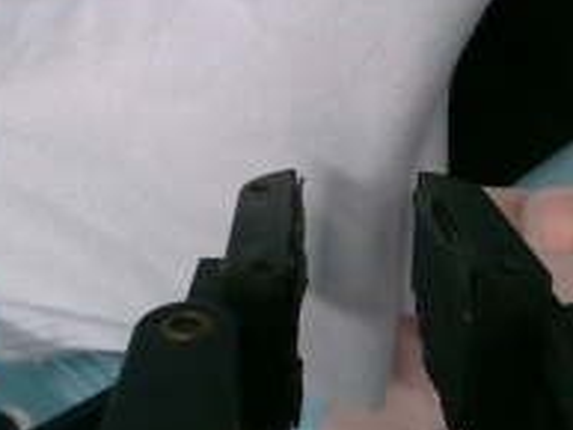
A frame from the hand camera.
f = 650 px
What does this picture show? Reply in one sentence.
A black two-jawed gripper is positioned around the edge of a piece of white fabric, with part of a person's hand visible at the right.
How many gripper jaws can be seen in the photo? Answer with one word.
Two
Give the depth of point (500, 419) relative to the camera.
7.5 centimetres.
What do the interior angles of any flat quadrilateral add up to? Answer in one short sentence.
They add up to 360 degrees.
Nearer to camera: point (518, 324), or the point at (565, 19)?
Point (518, 324).
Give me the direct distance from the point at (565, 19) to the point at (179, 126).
7.4 centimetres.
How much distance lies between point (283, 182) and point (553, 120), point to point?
6.6 centimetres.
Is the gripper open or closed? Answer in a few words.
It is open.
